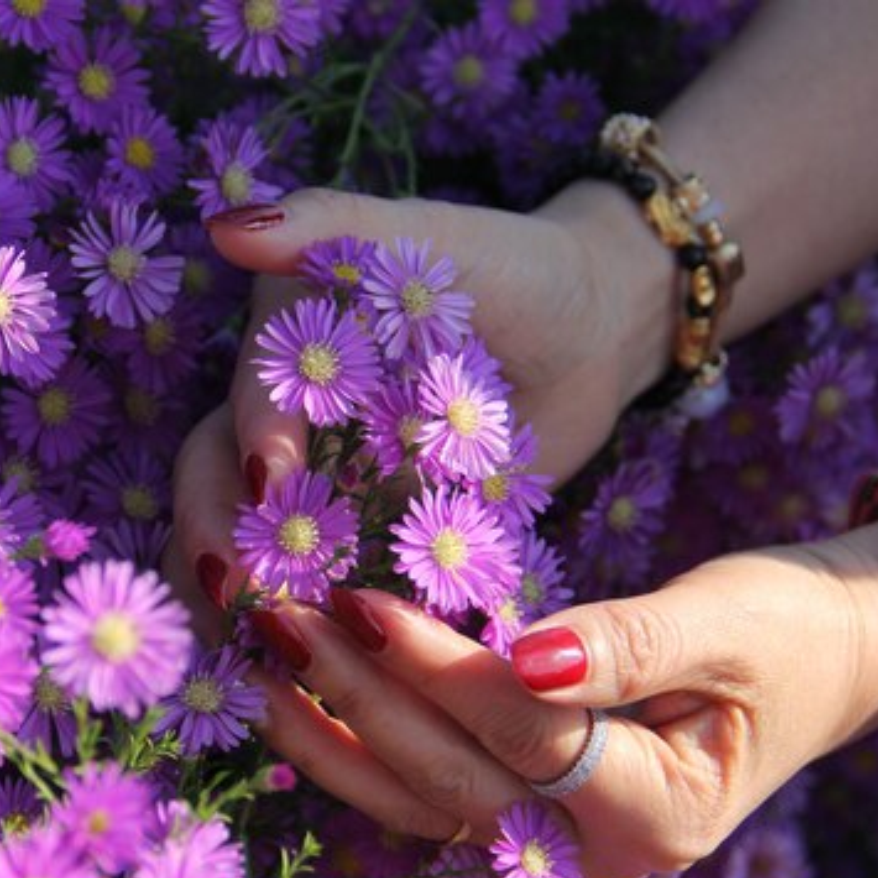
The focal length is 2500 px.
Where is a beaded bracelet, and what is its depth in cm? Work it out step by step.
Position in the image: (691, 253)
Endpoints: (641, 117), (716, 409)
Size in pixels = √((716 − 641)² + (409 − 117)²) = 301 px
Real size ≈ 7.7 cm
Distance from the camera = focal length × real size / size in pixels = 2500 × 7.7 / 301 = 64.0 cm
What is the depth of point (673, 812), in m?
0.54
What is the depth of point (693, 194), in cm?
63.6
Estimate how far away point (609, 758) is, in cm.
52.7
